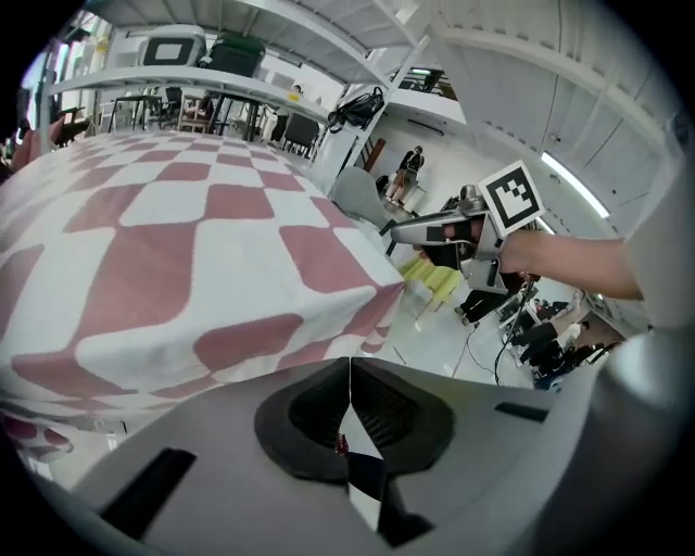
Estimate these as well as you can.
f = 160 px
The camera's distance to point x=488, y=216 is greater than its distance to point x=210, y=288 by 7 cm.
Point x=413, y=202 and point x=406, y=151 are 155 cm apart.
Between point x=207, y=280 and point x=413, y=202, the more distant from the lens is point x=413, y=202.
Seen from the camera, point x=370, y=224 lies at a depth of 108 cm.
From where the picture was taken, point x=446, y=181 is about 349 cm away.
